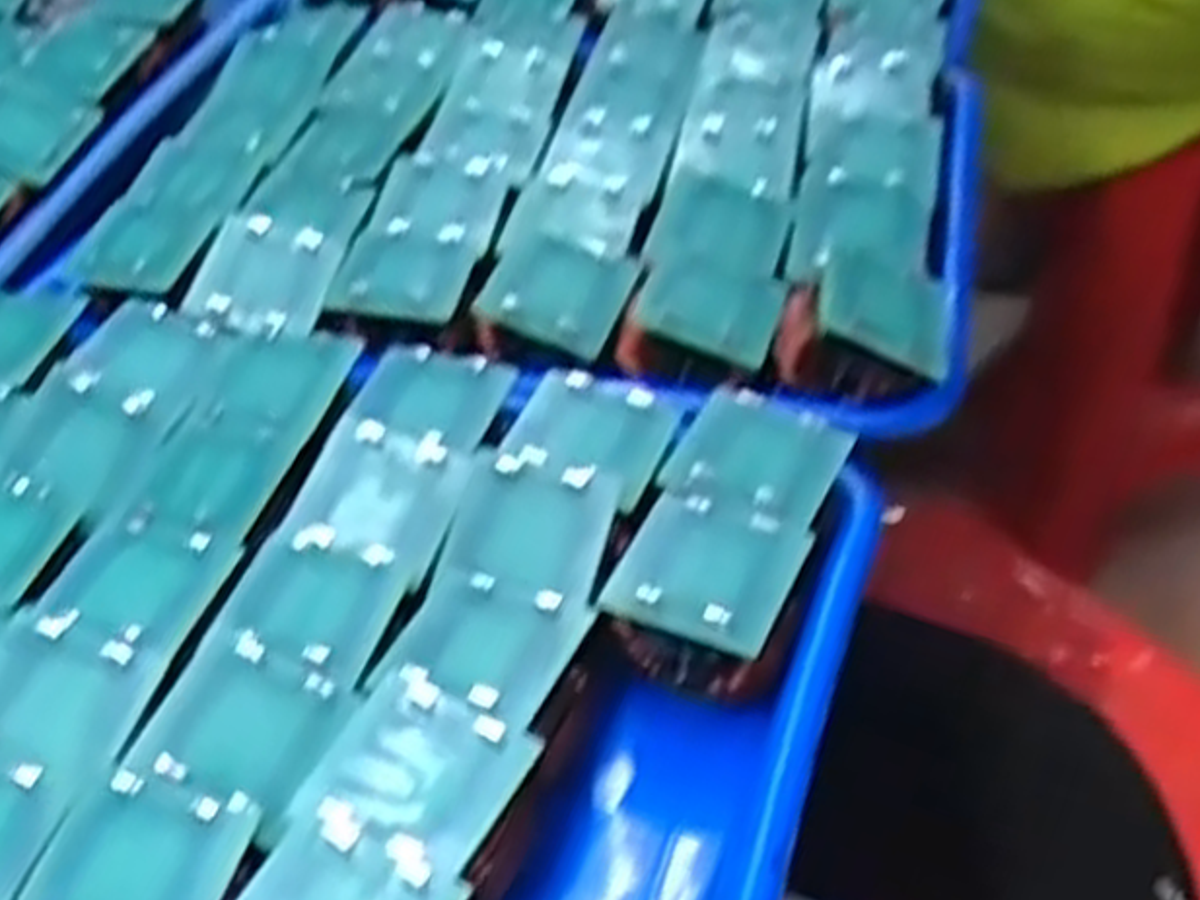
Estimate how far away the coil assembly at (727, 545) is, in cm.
43.4
